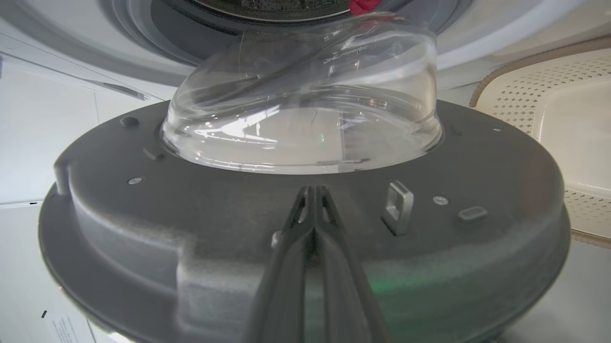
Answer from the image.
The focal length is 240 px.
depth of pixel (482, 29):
22.8 cm
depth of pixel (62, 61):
26.9 cm
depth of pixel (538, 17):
18.9 cm
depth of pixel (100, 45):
26.1 cm
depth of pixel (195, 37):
27.7 cm
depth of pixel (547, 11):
17.9 cm
